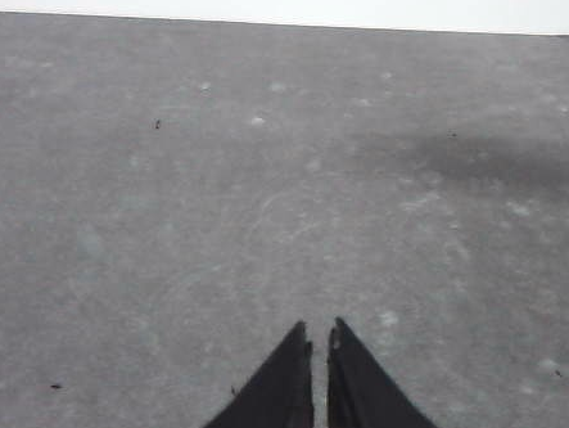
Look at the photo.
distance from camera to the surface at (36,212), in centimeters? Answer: Its depth is about 35.5 cm.
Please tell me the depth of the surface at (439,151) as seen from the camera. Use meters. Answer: 0.442 m from the camera.
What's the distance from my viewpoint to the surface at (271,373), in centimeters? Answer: Depth: 10.2 cm.
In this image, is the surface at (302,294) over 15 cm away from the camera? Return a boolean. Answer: True
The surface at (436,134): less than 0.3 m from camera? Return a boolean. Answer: False
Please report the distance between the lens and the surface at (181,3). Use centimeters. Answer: Estimated at 68.0 cm.
